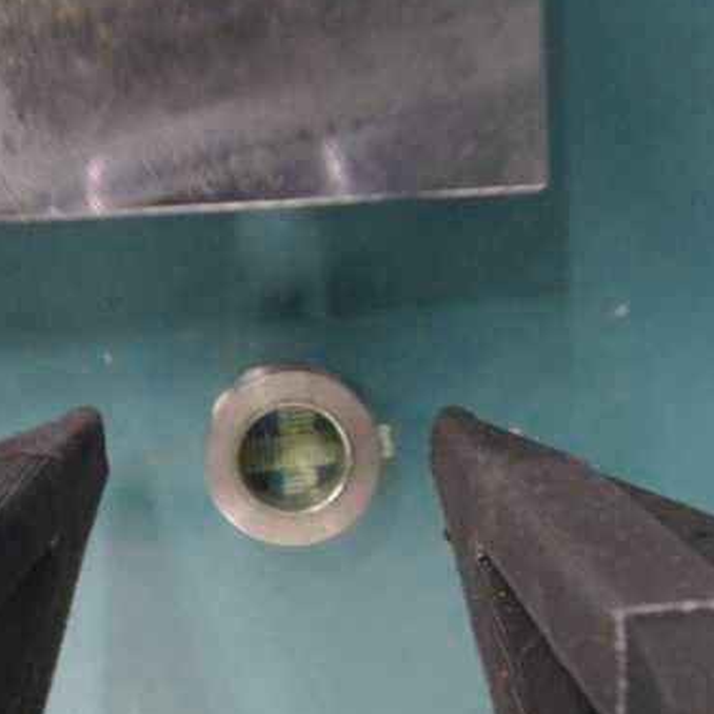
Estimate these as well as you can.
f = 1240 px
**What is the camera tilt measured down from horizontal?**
80 degrees

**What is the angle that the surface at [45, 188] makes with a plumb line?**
89 degrees

